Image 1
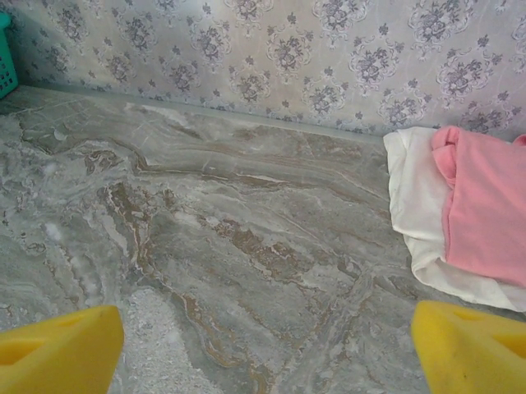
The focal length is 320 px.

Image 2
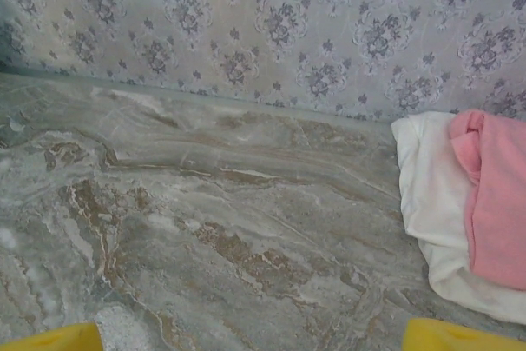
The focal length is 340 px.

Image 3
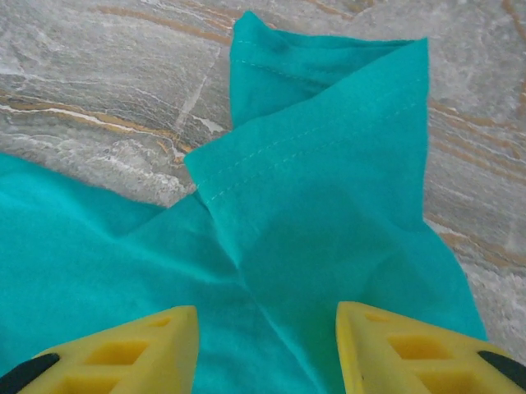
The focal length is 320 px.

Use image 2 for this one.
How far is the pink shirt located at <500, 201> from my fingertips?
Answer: Around 340mm, I'd say.
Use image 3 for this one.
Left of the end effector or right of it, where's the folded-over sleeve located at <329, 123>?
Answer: Hmm, right.
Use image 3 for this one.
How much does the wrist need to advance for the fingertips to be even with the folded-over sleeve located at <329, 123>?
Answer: 41mm along the approach axis.
